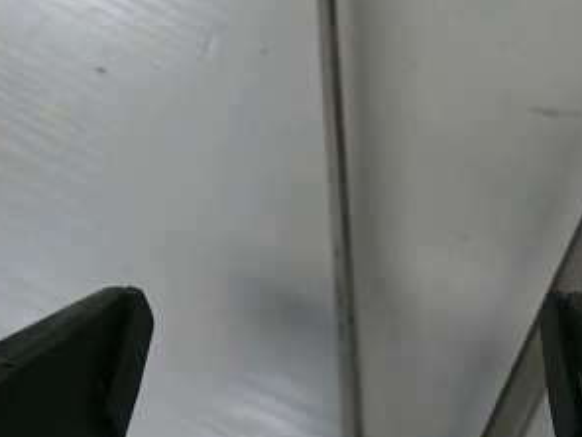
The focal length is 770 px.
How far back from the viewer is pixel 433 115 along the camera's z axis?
0.623ft

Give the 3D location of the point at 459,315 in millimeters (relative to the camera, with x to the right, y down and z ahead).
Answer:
(44, 26, 200)

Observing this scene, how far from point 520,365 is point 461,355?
0.054 ft

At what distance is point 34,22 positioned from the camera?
189 mm

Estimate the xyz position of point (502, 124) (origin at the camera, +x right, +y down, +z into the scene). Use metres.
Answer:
(0.053, -0.023, 0.190)

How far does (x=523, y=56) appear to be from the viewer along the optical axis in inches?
7.33

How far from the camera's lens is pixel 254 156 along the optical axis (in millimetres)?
193

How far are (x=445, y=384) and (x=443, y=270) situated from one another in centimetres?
3.1

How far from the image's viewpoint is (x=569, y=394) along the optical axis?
135 millimetres

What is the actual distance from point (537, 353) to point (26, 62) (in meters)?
0.148

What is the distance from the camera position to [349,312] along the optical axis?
199 mm

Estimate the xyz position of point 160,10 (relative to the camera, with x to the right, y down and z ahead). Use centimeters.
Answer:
(-3.1, -5.0, 18.8)

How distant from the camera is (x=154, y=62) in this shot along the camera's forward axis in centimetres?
19.0

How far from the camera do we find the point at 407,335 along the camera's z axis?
201 mm

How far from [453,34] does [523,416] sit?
103 millimetres

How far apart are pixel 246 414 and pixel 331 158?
71 mm

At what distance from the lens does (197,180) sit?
0.195m

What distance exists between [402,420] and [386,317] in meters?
0.029
